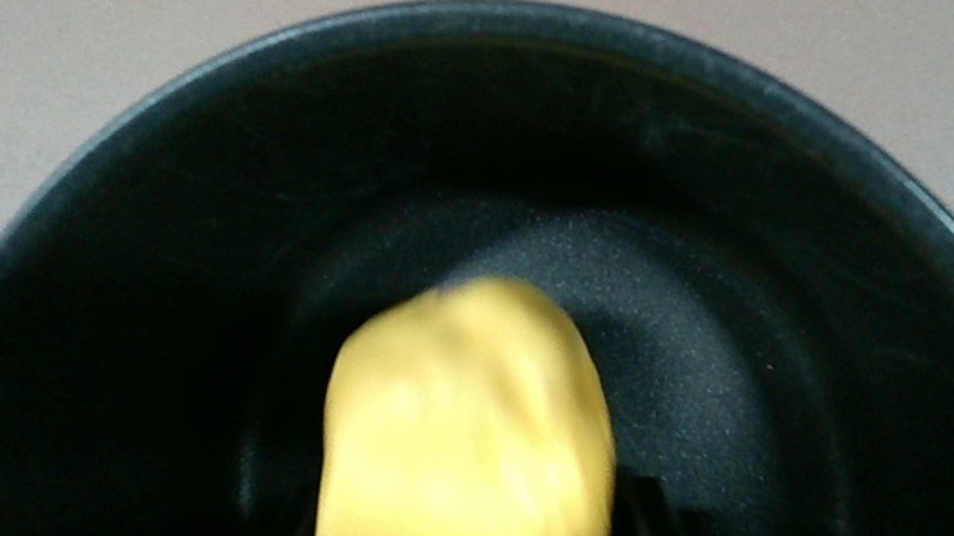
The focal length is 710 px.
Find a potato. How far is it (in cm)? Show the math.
Position in the image: (460, 467)
Endpoints: (320, 481), (615, 481)
Span in pixels = 615 - 320 = 295 px
Real span: about 4.9 cm
Depth = focal length * real span / span in pixels = 710 * 4.9 / 295 = 11.8 cm
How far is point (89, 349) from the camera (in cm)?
12.5
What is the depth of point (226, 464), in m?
0.17
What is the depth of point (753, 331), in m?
0.16
